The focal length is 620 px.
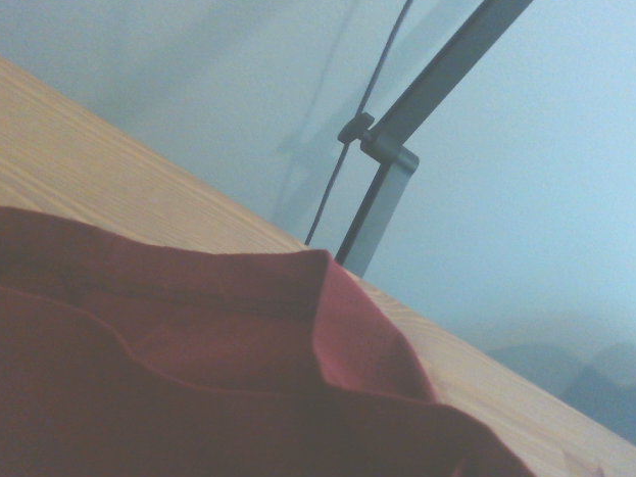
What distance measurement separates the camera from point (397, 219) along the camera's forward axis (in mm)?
862

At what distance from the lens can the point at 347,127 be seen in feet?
2.001

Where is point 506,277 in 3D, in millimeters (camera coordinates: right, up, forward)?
(288, -60, 950)

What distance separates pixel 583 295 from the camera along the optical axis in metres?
0.988

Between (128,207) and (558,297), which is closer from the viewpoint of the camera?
(128,207)

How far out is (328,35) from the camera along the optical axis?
2.262 feet

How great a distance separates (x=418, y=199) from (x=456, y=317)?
27.6 centimetres

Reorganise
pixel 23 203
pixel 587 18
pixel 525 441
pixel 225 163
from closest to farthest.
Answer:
pixel 23 203, pixel 525 441, pixel 587 18, pixel 225 163

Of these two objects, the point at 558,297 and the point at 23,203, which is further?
the point at 558,297

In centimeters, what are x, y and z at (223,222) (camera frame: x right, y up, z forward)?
(-6.3, 1.1, 40.9)

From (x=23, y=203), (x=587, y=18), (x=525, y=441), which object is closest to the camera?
(x=23, y=203)

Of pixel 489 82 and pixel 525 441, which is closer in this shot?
pixel 525 441

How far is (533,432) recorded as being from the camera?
0.537 metres

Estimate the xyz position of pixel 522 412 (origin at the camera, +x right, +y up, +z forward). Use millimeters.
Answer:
(178, -152, 543)

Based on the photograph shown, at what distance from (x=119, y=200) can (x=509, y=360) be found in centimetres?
91.3

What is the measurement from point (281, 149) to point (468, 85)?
0.796 feet

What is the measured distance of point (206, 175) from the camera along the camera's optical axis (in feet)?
2.726

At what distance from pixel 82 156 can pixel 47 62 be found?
43.9cm

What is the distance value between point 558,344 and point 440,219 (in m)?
0.391

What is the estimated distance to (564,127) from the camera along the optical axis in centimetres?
75.7

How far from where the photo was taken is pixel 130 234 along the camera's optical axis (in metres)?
0.349

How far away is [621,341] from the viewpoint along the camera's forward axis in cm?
107.8

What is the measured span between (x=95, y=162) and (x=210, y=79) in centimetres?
39.8
